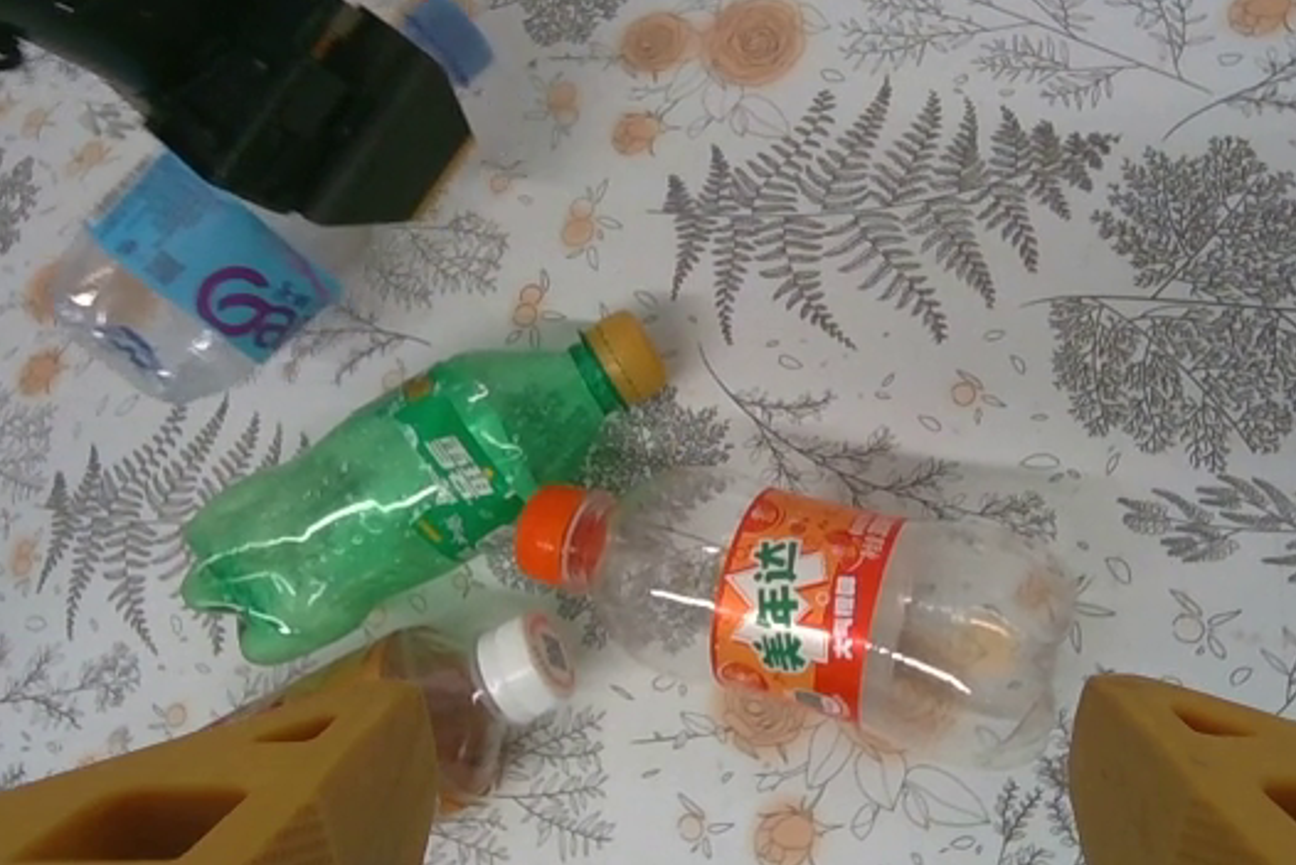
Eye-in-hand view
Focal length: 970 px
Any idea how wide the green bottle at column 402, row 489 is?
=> 5.5 centimetres or so.
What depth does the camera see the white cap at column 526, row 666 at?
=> Somewhere near 28.2 centimetres.
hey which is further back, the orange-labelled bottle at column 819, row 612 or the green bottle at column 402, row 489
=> The more distant is the green bottle.
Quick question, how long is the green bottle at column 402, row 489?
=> 15.9 centimetres or so.
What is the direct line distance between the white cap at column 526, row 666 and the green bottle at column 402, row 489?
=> It's about 6.5 centimetres.
